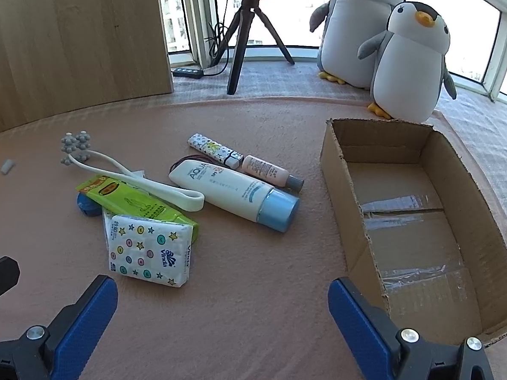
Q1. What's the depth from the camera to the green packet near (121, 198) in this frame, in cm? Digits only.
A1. 27.6

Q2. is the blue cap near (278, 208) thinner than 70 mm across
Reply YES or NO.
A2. YES

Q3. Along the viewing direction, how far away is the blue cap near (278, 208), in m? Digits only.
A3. 0.245

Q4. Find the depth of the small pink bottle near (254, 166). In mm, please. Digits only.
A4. 297

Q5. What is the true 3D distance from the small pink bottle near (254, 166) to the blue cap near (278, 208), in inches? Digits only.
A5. 2.8

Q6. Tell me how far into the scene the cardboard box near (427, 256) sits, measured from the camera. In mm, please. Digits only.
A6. 214

